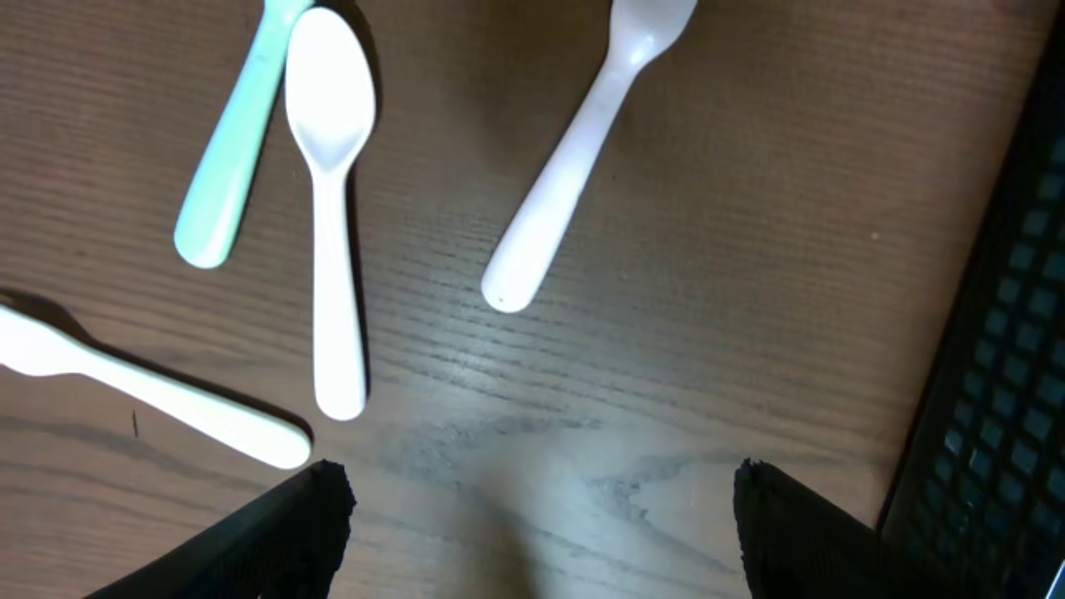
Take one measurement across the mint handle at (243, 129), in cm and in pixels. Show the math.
True size: about 1.7 cm
Edge pixels: (218, 121), (264, 136)
Apparent size = sqrt((264 - 218)^2 + (136 - 121)^2) = 48 px
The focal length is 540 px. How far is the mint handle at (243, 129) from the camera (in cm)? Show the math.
Depth = focal length * true size / apparent size = 540 * 1.7 / 48 = 19.1 cm
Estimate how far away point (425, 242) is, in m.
0.22
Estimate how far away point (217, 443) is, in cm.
24.7
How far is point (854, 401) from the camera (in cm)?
23.1
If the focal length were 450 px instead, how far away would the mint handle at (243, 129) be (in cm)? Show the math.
Depth = focal length * true size / apparent size = 450 * 1.7 / 48 = 15.9 cm
